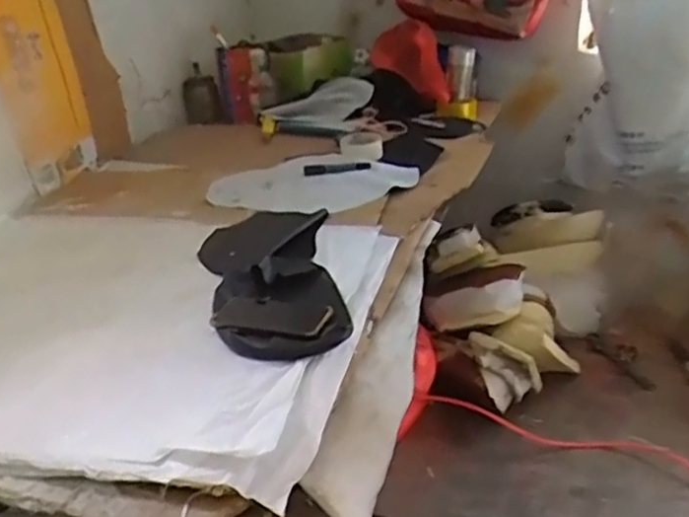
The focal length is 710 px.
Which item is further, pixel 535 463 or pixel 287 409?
pixel 535 463

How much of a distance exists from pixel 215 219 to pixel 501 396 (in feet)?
2.892

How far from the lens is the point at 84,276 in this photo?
3.684 ft

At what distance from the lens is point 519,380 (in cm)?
175.8

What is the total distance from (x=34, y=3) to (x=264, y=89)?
23.99 inches

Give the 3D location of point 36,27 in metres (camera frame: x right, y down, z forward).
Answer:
(-0.603, -0.454, 1.406)

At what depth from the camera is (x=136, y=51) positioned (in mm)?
1732

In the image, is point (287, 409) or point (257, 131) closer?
point (287, 409)

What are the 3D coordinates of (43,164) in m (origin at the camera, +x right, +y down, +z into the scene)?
(-0.612, -0.192, 1.461)

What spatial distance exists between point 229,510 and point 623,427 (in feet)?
4.266

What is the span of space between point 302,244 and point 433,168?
35.5 cm

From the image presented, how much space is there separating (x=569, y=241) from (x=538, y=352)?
0.383m

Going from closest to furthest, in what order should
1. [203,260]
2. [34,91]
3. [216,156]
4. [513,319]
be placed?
[203,260], [34,91], [216,156], [513,319]

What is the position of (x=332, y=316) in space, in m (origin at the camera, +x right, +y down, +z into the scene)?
(-0.016, 0.079, 0.972)

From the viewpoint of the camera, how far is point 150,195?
4.852 ft

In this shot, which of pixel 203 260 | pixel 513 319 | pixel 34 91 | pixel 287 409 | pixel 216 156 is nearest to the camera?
pixel 287 409

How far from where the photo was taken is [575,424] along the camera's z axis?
5.800ft

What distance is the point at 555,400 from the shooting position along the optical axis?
1860 millimetres

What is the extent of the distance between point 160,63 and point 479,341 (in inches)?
42.10

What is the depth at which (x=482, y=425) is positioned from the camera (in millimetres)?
1729

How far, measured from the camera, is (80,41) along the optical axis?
58.94 inches

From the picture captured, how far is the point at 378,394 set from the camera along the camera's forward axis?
100.2 cm

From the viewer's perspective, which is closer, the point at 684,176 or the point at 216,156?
the point at 216,156
